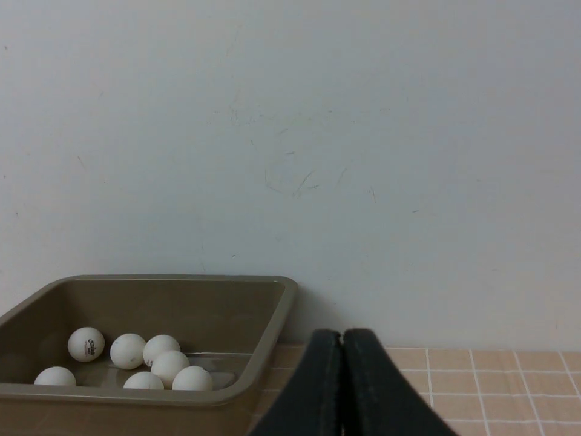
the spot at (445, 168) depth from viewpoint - 55.7 cm
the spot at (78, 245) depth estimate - 69.2 cm
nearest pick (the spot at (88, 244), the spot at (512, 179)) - the spot at (512, 179)
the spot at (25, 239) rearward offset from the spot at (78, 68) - 9.7 cm
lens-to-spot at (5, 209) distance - 69.7 cm
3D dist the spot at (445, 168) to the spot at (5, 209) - 52.7 cm
